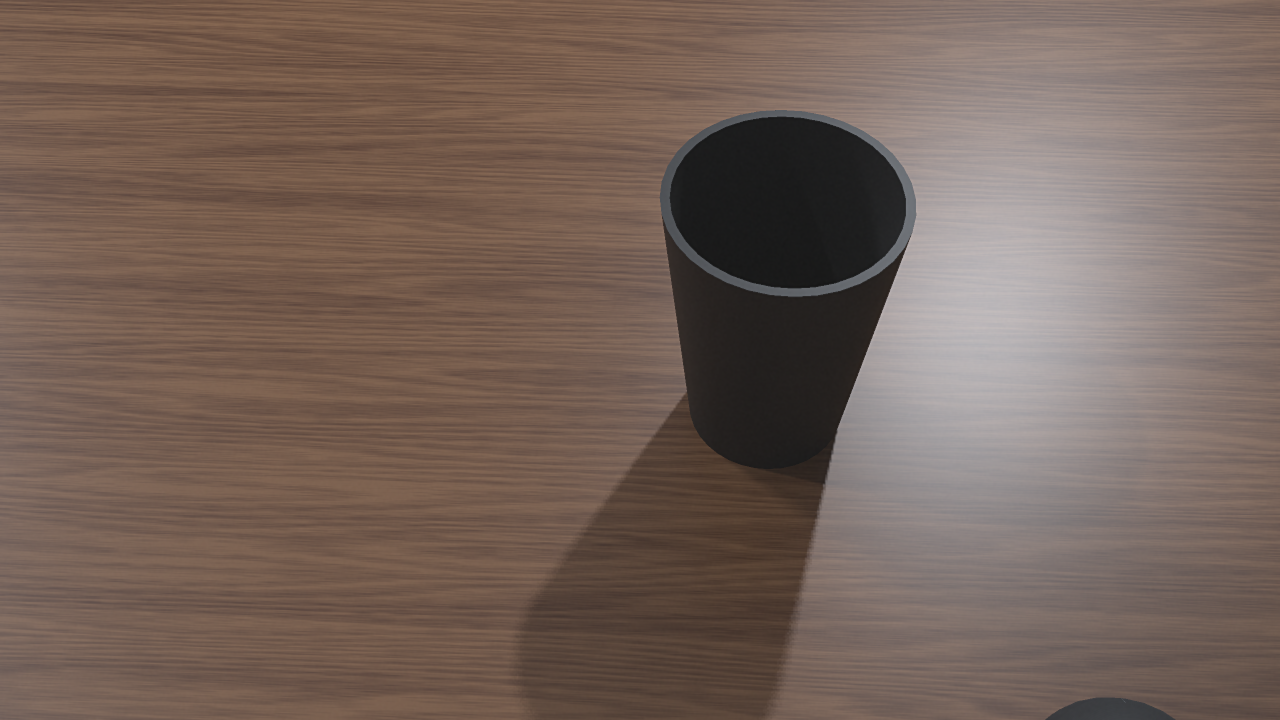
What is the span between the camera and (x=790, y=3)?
0.678 m

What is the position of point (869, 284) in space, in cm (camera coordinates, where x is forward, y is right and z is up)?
(44.3, 6.7, 2.2)

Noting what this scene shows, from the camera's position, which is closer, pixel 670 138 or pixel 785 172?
pixel 785 172

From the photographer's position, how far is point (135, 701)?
0.474 metres

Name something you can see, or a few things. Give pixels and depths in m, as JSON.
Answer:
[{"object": "cup", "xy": [780, 234], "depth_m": 0.515}]

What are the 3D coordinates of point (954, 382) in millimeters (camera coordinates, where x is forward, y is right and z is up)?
(549, 113, -8)

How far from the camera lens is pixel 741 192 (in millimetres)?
500

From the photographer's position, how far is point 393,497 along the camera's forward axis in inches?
20.45

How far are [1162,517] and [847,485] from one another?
10.6 cm

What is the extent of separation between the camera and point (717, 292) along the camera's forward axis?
0.446 meters

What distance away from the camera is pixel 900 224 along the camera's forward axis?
0.461 metres

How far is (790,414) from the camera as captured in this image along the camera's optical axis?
49.4 centimetres

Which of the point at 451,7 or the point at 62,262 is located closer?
the point at 62,262

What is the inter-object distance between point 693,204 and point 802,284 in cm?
6.2

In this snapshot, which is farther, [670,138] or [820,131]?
[670,138]

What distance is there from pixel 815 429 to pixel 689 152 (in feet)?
0.344

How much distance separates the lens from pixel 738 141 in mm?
484

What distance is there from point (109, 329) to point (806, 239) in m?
0.259
